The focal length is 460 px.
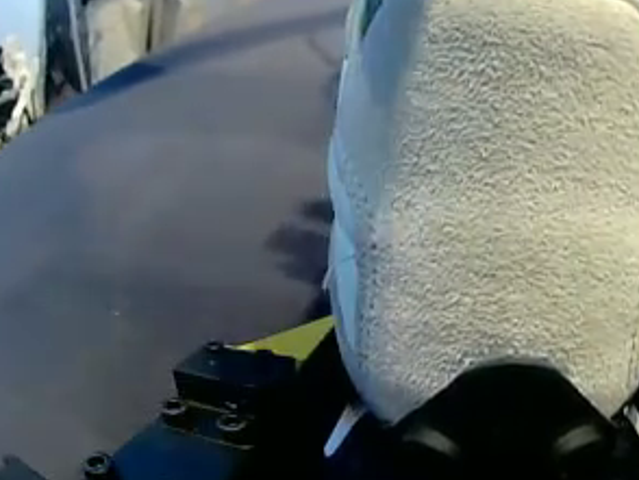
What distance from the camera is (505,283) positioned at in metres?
0.071

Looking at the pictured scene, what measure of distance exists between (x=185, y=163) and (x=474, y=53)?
0.240 meters

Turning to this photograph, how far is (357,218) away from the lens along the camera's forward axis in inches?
3.27

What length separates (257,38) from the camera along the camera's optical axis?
0.529m

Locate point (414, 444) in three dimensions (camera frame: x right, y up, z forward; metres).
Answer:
(0.013, -0.034, 0.070)

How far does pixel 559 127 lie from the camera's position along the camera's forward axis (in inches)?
2.57

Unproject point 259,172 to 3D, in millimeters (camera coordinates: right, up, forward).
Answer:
(-35, 37, 262)

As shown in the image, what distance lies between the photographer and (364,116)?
0.080m

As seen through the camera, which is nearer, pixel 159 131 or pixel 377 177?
pixel 377 177

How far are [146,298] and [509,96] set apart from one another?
0.558 feet

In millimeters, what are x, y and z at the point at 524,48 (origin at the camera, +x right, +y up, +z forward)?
(32, 31, 64)

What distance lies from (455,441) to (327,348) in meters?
0.043

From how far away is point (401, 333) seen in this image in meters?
0.080

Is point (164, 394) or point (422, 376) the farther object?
point (164, 394)

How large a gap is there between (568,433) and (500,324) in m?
0.022

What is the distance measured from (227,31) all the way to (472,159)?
0.589 meters

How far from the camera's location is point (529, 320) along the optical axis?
2.74 inches

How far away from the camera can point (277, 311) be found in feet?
0.577

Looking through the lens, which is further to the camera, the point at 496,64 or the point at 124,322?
the point at 124,322

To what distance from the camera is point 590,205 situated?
0.215 ft

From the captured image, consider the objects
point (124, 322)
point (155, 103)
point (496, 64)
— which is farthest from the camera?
point (155, 103)

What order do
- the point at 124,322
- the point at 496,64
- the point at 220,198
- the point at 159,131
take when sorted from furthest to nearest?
the point at 159,131 > the point at 220,198 > the point at 124,322 > the point at 496,64
